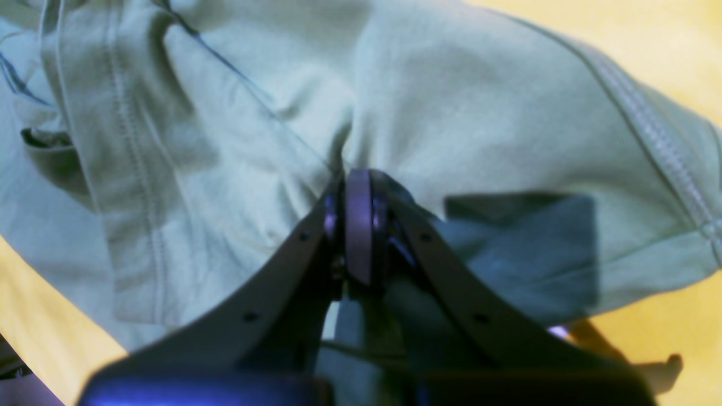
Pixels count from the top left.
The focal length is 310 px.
Operator: In the actual world, pixel [545, 341] is how far from pixel [276, 295]?
Options: 0.087 m | 0.147 m | 0.052 m | 0.031 m
Robot: 0.052 m
Operator: In the actual world, pixel [524, 361] is how far from pixel [303, 234]?
Options: 0.254 m | 0.097 m | 0.157 m | 0.060 m
Robot: 0.060 m
Operator: In the actual world, pixel [549, 353] is how far from pixel [240, 312]?
Options: 0.056 m | 0.100 m | 0.180 m | 0.324 m
Robot: 0.056 m
Operator: What depth does the camera see pixel [524, 361] at?
Options: 0.025 m | 0.050 m
Robot: 0.050 m
